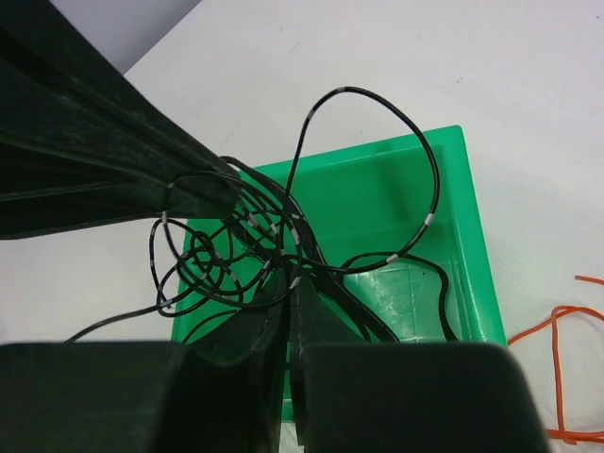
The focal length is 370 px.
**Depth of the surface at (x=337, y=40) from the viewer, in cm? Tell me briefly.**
In this image, the depth of the surface at (x=337, y=40) is roughly 33.3 centimetres.

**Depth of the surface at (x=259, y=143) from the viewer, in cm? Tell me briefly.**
In this image, the depth of the surface at (x=259, y=143) is roughly 31.3 centimetres.

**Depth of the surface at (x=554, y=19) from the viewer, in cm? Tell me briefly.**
In this image, the depth of the surface at (x=554, y=19) is roughly 26.1 centimetres.

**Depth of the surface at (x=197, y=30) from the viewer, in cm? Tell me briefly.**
In this image, the depth of the surface at (x=197, y=30) is roughly 42.2 centimetres.

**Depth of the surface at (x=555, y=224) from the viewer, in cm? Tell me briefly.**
In this image, the depth of the surface at (x=555, y=224) is roughly 20.6 centimetres.

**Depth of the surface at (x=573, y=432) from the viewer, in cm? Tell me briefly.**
In this image, the depth of the surface at (x=573, y=432) is roughly 16.7 centimetres.

